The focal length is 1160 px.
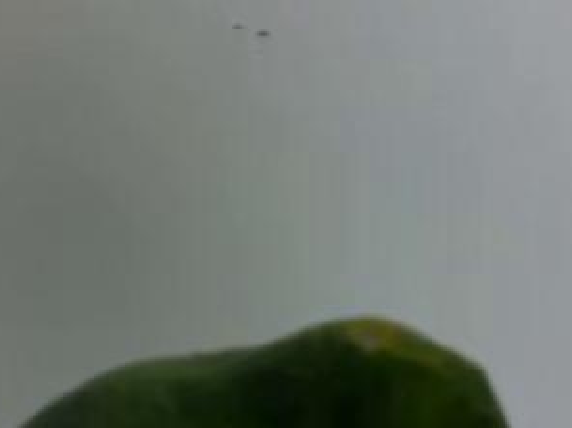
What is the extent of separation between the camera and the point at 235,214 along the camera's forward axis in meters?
0.183

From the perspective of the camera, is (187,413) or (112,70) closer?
(187,413)

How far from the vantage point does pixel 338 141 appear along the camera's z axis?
18.1 centimetres

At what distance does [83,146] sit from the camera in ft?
0.579

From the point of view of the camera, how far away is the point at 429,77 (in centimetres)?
17.9

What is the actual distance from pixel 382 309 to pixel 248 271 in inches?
0.91

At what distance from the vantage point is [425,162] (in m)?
0.184

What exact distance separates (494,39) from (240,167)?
42 millimetres

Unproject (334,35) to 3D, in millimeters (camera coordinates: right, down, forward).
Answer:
(7, -27, 176)

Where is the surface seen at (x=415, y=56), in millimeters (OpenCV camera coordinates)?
(19, -24, 178)

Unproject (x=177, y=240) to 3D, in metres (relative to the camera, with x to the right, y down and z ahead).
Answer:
(-0.017, 0.004, 0.183)

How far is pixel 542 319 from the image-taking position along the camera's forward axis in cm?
19.4

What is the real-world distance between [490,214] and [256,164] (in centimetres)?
3.8

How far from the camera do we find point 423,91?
180mm

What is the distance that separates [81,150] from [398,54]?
0.050 metres

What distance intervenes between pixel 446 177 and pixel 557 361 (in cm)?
3.8

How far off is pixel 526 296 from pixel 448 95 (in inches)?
1.45

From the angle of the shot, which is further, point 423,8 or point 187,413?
point 423,8

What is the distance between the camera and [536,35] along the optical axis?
17.9cm

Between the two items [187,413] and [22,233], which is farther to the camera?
[22,233]

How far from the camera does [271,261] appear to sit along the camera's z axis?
0.610ft
